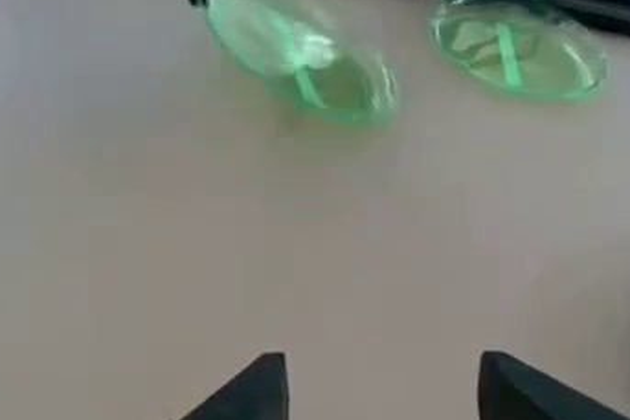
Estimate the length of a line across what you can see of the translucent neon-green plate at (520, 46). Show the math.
Physical size ≈ 15.3 cm
Edge pixels: (433, 11), (604, 79)
Apparent size = √((604 − 433)² + (79 − 11)²) = 184 px
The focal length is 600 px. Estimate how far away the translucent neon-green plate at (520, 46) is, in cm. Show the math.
Distance from the camera = focal length × physical size / apparent size = 600 × 15.3 / 184 = 49.9 cm
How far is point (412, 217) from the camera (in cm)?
35.2
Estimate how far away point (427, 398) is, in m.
0.28
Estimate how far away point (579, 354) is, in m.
0.31
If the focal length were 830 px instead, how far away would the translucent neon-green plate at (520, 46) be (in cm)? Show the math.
Distance from the camera = focal length × physical size / apparent size = 830 × 15.3 / 184 = 69.0 cm
